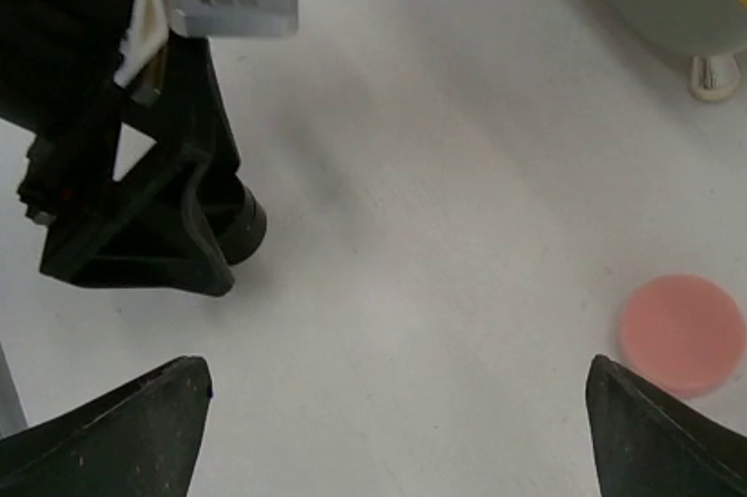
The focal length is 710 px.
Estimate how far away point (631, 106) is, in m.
0.39
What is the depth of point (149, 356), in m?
0.38
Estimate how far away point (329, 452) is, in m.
0.34
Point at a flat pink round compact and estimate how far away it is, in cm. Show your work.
Location: (680, 334)
Endpoints: (628, 297), (736, 367)
Size in the image = sqrt((736 - 628)^2 + (367 - 297)^2) = 129 px
True size ≈ 5.5 cm
Depth = focal length * true size / size in the image = 710 * 5.5 / 129 = 30.3 cm
